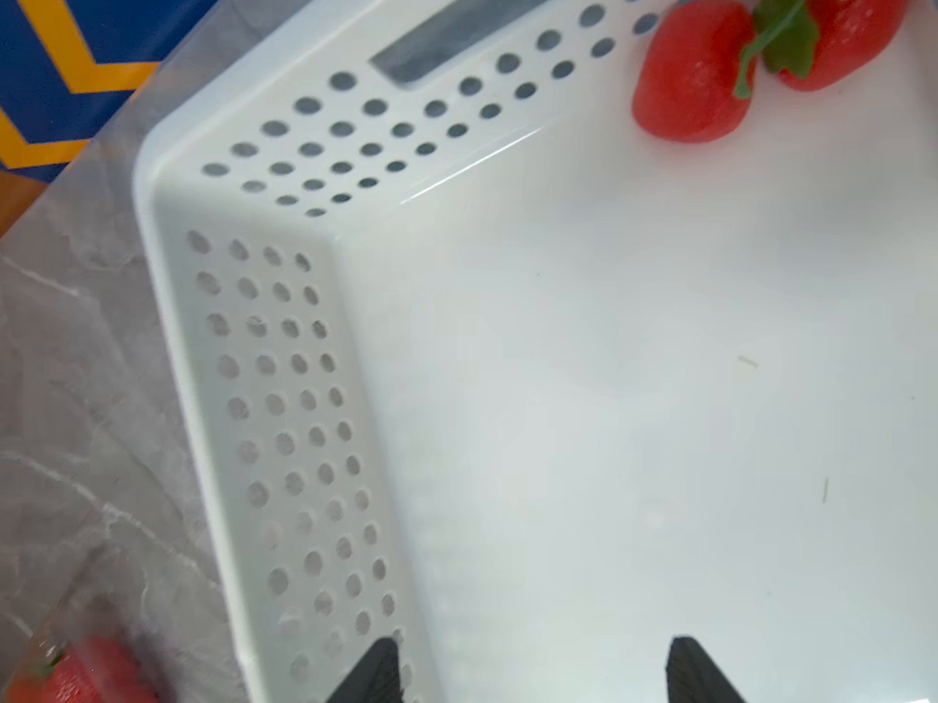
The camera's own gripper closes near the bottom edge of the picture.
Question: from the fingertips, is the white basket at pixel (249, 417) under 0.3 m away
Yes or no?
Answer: Yes

